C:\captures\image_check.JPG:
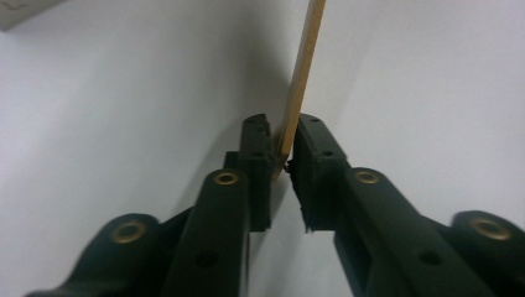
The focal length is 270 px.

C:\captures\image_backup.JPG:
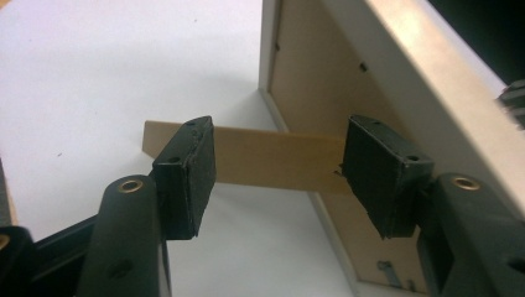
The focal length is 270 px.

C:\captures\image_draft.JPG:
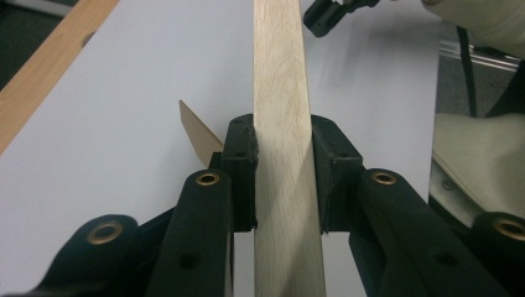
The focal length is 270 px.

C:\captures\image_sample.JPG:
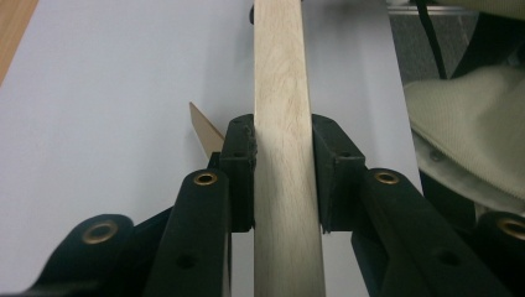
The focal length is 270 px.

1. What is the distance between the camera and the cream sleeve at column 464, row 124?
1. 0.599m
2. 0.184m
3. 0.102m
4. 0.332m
4.
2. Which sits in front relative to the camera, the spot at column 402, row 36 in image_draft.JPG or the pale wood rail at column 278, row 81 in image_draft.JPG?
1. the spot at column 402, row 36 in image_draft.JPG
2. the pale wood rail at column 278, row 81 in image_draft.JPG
2.
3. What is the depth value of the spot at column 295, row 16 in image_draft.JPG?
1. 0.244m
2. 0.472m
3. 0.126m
3.
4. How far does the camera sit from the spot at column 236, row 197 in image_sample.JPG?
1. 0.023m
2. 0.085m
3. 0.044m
2.
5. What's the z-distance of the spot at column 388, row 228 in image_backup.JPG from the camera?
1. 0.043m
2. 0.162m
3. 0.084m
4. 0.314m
3.
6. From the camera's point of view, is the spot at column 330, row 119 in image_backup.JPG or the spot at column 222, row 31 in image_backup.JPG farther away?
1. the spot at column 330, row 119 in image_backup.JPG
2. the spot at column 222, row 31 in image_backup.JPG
2.
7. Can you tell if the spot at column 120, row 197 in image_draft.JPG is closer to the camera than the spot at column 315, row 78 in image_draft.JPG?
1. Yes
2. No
1.
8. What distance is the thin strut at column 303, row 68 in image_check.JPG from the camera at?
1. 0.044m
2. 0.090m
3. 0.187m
2.
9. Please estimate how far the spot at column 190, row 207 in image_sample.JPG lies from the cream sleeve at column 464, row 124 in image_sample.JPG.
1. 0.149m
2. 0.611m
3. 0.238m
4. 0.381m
4.
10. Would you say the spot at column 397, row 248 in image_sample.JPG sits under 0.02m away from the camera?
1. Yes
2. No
2.
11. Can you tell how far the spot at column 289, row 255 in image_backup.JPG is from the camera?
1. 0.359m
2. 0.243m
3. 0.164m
2.
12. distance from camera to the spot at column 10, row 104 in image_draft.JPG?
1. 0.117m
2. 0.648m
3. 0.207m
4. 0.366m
4.
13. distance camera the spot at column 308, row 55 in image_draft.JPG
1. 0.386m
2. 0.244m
1.
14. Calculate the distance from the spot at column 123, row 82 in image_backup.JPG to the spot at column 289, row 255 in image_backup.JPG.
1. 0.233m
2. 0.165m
1.
